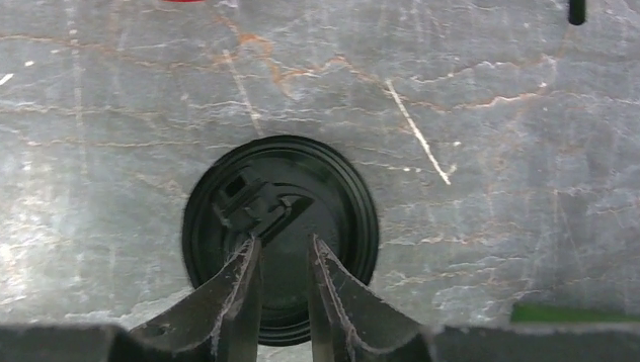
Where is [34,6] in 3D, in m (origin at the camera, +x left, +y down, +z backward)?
(0.131, -0.081, -0.195)

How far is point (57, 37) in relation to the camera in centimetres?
19.7

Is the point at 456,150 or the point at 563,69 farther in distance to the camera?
the point at 563,69

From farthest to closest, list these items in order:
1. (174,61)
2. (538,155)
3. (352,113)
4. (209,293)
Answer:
1. (538,155)
2. (352,113)
3. (174,61)
4. (209,293)

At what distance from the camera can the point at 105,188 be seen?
20.4cm

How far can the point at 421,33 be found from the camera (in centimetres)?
25.2

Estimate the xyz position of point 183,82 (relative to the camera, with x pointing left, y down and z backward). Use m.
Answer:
(0.068, -0.049, -0.214)

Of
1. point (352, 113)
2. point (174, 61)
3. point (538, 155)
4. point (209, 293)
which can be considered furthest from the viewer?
point (538, 155)

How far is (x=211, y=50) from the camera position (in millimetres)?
218

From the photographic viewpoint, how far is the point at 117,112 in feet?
0.67

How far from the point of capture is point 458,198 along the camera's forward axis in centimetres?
25.9

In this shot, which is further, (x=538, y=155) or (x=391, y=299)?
(x=538, y=155)

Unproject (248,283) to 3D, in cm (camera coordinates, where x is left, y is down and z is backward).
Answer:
(1.7, 2.5, -10.3)

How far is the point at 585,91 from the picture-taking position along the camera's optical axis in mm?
285

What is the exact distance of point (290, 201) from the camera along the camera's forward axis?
0.20 meters

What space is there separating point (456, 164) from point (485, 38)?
7.5 cm

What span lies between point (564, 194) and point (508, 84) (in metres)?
0.08

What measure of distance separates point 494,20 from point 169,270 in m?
0.23

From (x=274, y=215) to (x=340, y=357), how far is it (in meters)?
0.14

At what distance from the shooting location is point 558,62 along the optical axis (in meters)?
0.28

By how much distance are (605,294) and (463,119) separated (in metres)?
0.15

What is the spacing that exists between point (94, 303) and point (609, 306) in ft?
1.02

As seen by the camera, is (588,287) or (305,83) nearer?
(305,83)
